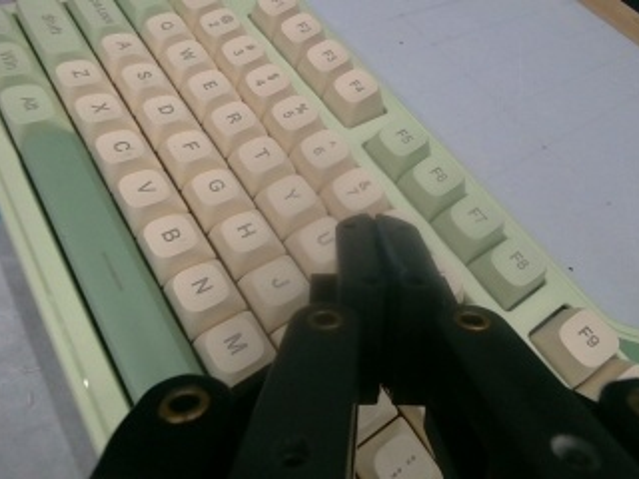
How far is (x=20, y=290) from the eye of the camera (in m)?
0.142

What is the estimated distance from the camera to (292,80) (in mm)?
171

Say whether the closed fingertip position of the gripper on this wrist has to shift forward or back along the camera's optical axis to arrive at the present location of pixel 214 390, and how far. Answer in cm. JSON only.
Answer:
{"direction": "back", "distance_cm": 5.1}

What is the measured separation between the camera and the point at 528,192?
0.201 m

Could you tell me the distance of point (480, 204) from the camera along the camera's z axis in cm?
13.8

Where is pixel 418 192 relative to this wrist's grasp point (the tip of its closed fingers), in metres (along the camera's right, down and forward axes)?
(0.020, -0.022, 0.032)

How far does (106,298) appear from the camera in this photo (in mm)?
116

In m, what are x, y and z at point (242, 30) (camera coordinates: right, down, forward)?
(-0.031, -0.084, 0.175)

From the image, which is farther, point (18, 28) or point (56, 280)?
point (18, 28)

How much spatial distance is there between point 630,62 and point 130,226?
12.69 inches

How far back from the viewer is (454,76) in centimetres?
24.0

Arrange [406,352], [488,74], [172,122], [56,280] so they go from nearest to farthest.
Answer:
[406,352] < [56,280] < [172,122] < [488,74]

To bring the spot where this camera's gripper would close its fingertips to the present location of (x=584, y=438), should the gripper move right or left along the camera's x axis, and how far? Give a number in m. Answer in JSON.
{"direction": "right", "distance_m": 0.017}

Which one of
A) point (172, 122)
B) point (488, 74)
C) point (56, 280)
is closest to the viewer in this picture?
point (56, 280)

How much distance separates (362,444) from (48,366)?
3.74 inches

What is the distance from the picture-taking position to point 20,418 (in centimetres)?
12.3

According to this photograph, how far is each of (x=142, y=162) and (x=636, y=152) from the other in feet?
0.813

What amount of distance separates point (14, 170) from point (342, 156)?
4.10 inches

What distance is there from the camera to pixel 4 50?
15.7cm

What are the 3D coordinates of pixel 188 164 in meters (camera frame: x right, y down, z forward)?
(-0.042, -0.024, 0.141)

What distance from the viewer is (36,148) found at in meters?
0.138

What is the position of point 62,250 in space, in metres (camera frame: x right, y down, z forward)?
(-0.076, 0.003, 0.130)

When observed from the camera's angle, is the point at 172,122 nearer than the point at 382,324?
No

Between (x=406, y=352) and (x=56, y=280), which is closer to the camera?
(x=406, y=352)

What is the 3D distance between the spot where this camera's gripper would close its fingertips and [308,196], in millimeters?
37

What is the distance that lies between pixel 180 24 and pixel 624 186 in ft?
0.727

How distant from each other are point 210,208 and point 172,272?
0.023 m
